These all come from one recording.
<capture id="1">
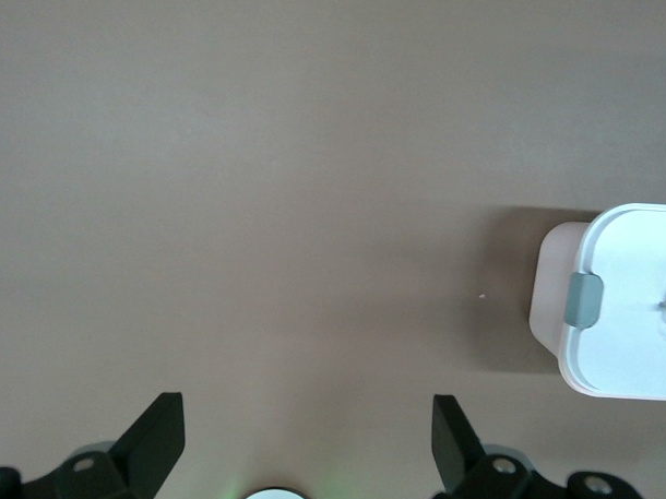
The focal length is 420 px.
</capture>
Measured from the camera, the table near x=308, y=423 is 68 centimetres away.
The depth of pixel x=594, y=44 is 60 centimetres.
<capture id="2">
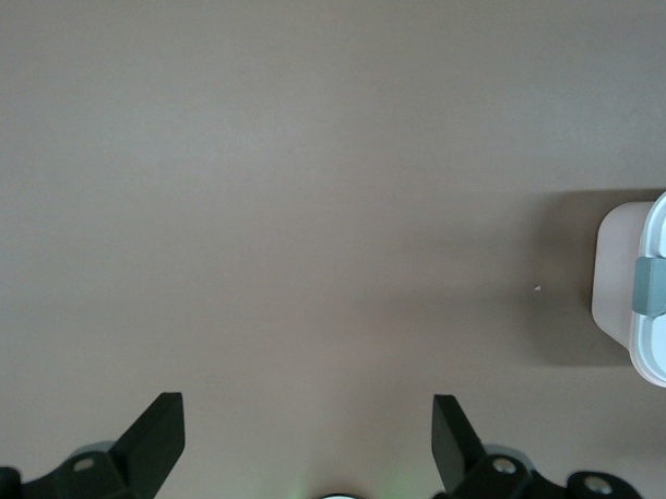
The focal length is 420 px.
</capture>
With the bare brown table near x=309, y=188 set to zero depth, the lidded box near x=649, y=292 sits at -16 centimetres.
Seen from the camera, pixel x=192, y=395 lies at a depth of 67 centimetres.
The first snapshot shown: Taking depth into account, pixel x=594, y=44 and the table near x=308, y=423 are 71 centimetres apart.
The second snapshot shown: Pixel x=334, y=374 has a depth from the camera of 66 centimetres.
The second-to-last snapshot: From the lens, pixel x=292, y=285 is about 64 centimetres away.
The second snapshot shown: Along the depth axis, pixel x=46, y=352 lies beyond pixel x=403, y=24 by 10 centimetres.
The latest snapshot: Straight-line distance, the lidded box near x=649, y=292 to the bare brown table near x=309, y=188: 43 centimetres.
